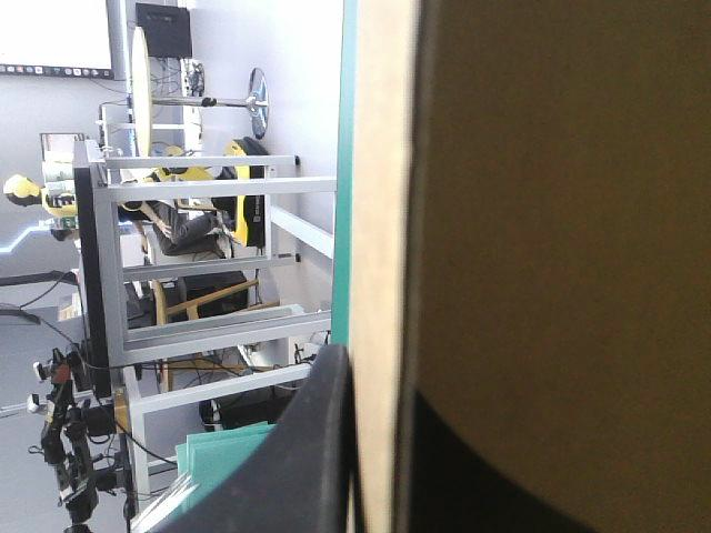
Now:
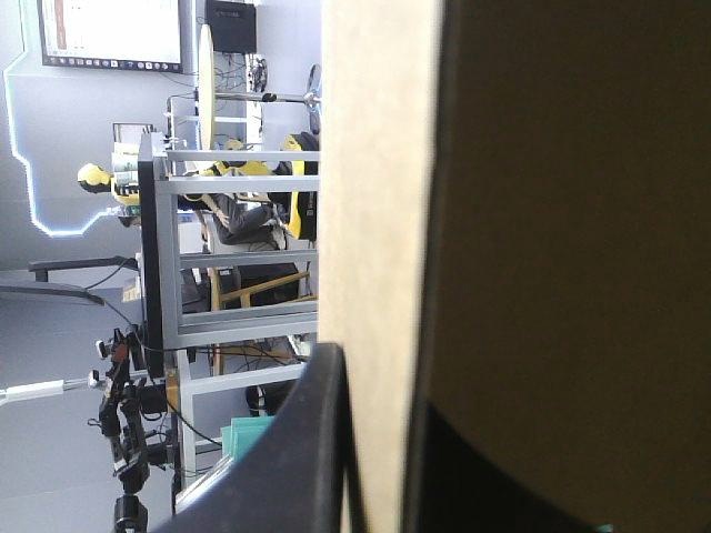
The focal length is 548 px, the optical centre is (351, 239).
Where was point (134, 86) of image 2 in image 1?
[62, 93]
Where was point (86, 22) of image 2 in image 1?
[7, 27]
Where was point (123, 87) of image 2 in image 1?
[50, 94]
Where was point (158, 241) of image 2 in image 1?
[99, 253]
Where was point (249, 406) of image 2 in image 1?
[203, 422]
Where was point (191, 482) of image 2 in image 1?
[146, 505]
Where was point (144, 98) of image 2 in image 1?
[74, 105]
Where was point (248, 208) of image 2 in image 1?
[190, 217]
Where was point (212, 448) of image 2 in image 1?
[166, 467]
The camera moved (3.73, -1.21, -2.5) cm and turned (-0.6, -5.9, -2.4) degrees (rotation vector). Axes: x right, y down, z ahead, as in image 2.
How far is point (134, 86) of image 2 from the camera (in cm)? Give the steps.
Match in image 1: (62, 93)
Lens distortion: small
With the camera's turn undone = (62, 93) rotated by (0.6, 5.9, 2.4) degrees = (136, 83)
Disparity in y = 83 − 86 = -3 px, too small to triangulate
Depth by eye ≈ 497.1 cm
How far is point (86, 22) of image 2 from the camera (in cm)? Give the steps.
Match in image 1: (7, 27)
Lens distortion: small
With the camera's turn undone = (7, 27) rotated by (0.6, 5.9, 2.4) degrees = (89, 20)
Disparity in x = 89 − 86 = 3 px, too small to triangulate
Depth by eye ≈ 476.9 cm
